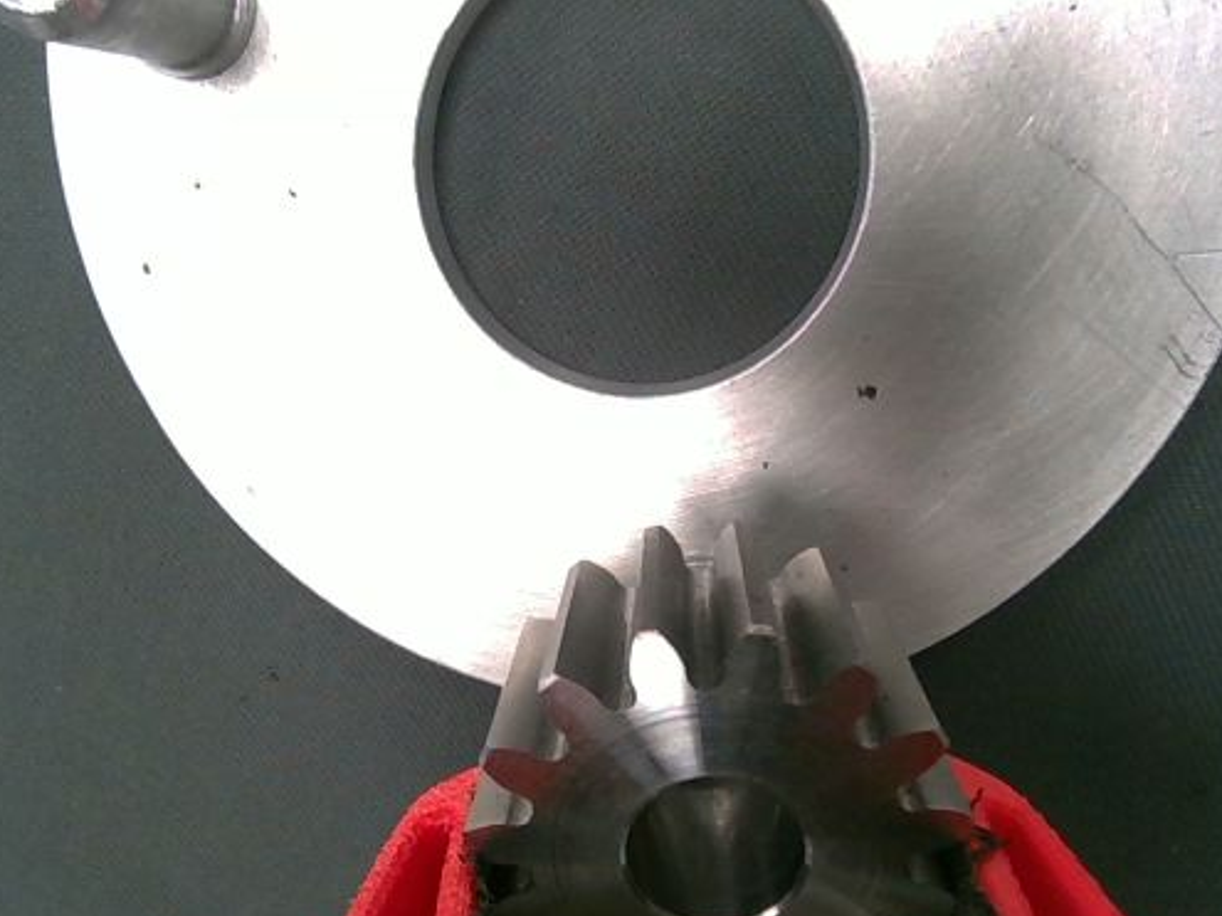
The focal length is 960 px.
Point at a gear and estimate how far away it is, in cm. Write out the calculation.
Position in the image: (717, 808)
Edge pixels: (497, 878), (920, 688)
Apparent size = √((920 − 497)² + (878 − 688)²) = 464 px
Real size ≈ 4.0 cm
Distance = focal length × real size ÷ apparent size = 960 × 4.0 ÷ 464 = 8.3 cm
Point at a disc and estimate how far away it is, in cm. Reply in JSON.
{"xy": [1077, 122], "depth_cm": 9.9}
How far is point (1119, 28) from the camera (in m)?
0.095
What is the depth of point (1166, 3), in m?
0.094
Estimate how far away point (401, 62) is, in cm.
10.0
